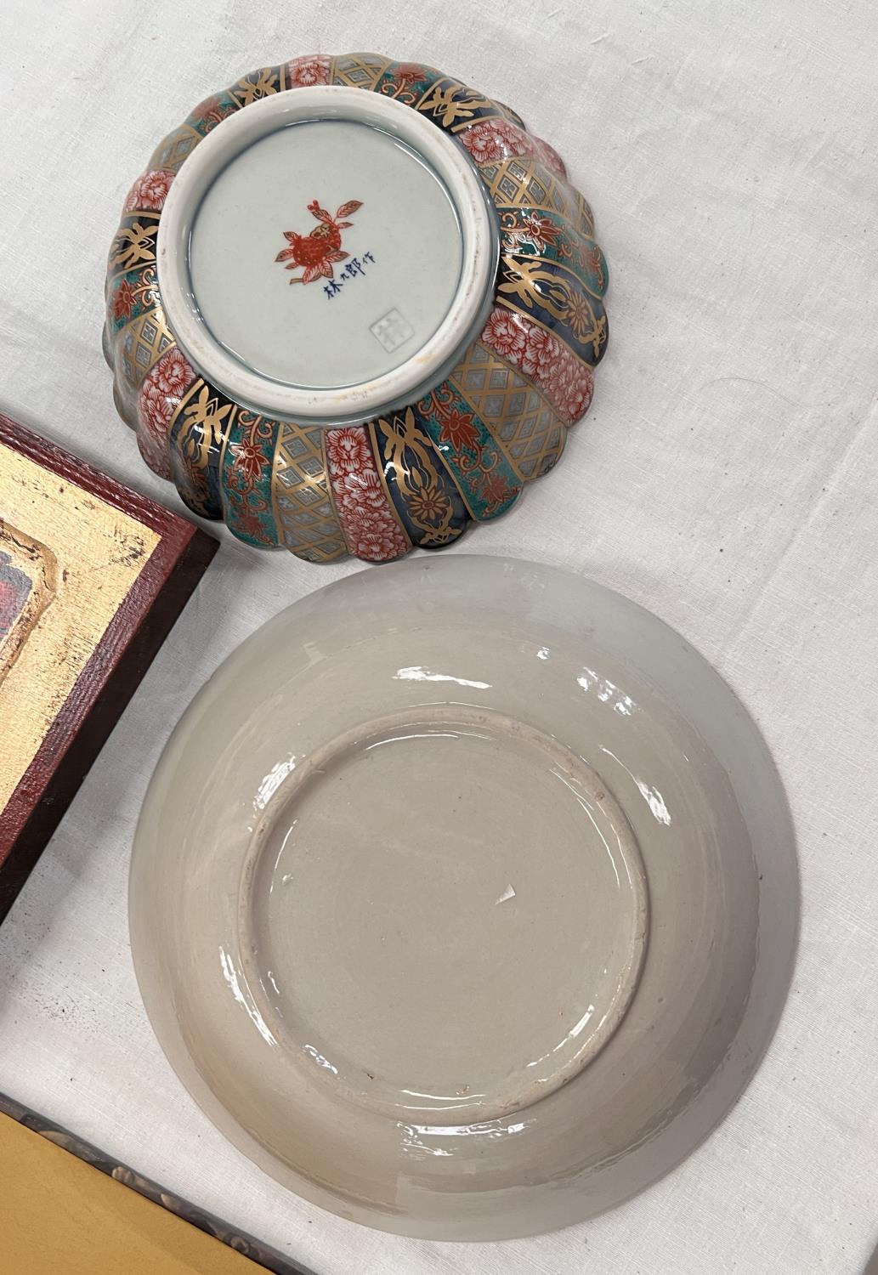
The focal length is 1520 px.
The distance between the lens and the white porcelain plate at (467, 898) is 0.54 metres.
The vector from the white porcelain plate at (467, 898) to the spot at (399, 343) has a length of 0.20 metres.
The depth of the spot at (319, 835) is 0.54 metres.
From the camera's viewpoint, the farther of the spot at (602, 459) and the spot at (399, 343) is the spot at (602, 459).
